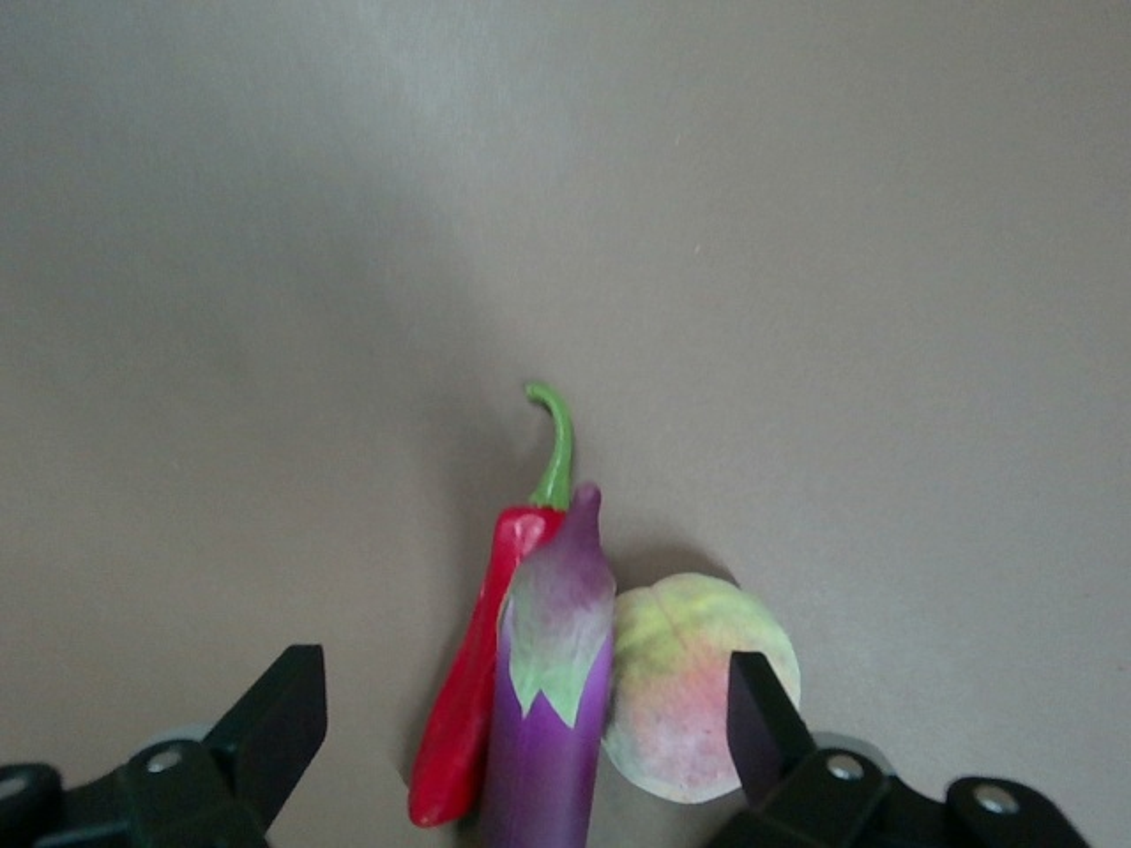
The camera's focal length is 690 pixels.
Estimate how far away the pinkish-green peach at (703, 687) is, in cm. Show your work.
Physical size ~ 7.1 cm
Edges: (693, 803), (713, 578)
Apparent size = sqrt((713 - 693)**2 + (803 - 578)**2) = 226 px
Distance from the camera = focal length * physical size / apparent size = 690 * 7.1 / 226 = 21.7 cm
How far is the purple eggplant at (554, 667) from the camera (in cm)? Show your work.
Physical size ~ 3.4 cm
Edges: (496, 661), (611, 673)
Apparent size = sqrt((611 - 496)**2 + (673 - 661)**2) = 116 px
Distance from the camera = focal length * physical size / apparent size = 690 * 3.4 / 116 = 20.2 cm
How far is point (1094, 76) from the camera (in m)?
0.271
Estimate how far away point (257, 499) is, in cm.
27.5
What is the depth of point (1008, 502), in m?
0.279
